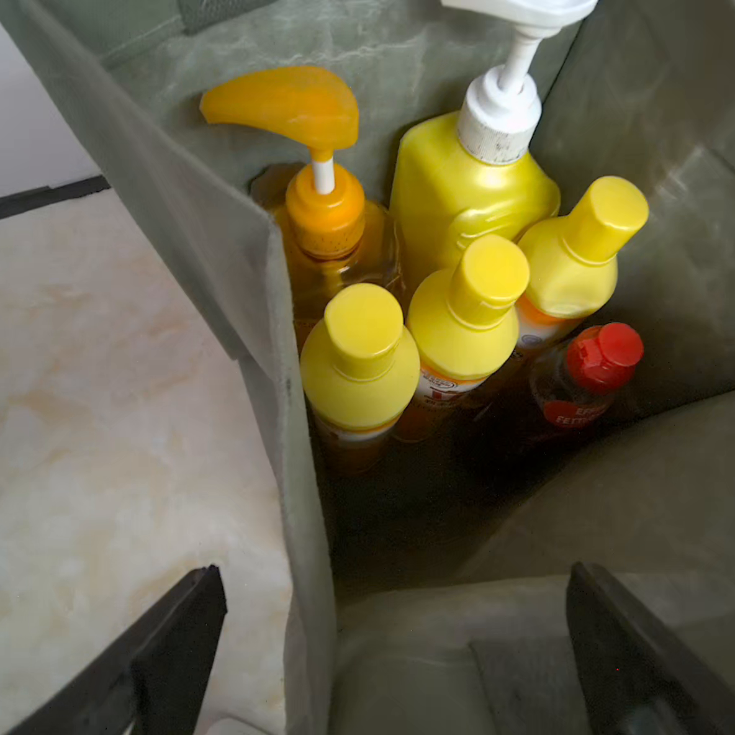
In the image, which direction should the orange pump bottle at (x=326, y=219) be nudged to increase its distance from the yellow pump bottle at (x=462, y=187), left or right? left
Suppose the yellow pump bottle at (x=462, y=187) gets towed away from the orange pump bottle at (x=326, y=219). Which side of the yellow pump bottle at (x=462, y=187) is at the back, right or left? left
